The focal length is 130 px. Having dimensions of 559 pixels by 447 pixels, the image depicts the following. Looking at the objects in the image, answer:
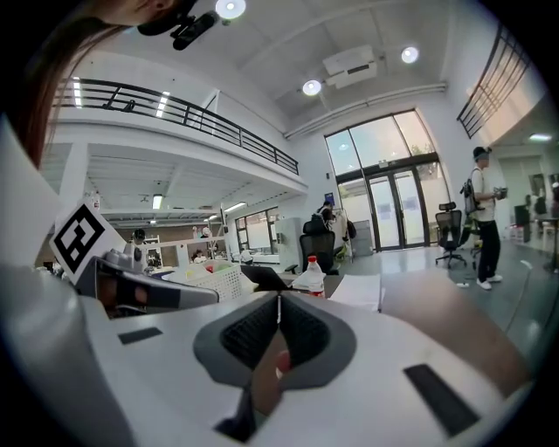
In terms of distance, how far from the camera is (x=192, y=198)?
10.915 ft

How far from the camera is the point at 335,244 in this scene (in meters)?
3.311

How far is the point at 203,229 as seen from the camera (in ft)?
6.768

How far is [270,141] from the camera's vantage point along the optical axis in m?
3.542

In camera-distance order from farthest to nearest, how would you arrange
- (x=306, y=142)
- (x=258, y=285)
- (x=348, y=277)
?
(x=306, y=142) > (x=258, y=285) > (x=348, y=277)

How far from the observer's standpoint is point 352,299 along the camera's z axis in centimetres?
47.4

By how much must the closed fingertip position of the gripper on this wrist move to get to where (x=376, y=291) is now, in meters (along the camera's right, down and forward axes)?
(0.429, 0.232, 0.364)

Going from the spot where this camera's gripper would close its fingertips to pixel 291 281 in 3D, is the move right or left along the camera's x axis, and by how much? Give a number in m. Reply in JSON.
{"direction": "right", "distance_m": 0.073}

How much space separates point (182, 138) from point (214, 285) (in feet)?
7.082

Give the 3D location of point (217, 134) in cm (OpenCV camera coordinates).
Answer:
(-131.8, -193.7, 226.5)

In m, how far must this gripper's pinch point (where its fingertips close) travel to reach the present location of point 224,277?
0.547

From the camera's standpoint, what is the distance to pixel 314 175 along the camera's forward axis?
13.611 feet

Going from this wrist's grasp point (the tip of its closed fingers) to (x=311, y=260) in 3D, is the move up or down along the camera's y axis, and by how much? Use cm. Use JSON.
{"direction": "down", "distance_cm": 8.2}

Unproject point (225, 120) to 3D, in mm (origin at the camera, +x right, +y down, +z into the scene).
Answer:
(-1212, -2324, 2310)

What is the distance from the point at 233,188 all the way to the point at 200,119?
1.952m

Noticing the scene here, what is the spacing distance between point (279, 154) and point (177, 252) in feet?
17.460

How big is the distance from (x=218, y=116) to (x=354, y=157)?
3.911m

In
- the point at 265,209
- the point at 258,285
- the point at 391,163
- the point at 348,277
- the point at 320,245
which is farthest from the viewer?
the point at 265,209

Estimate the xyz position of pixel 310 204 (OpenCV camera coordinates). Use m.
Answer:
(0.977, -0.723, 4.266)

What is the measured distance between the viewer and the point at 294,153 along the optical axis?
4.487 meters

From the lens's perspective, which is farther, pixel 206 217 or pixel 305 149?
pixel 305 149

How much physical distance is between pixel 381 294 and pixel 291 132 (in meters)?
5.146

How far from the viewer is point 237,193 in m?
4.033

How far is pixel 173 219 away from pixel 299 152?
14.384 ft

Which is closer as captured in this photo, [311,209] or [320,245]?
[320,245]

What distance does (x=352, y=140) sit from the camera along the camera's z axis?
355.1cm

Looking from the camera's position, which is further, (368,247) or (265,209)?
(265,209)
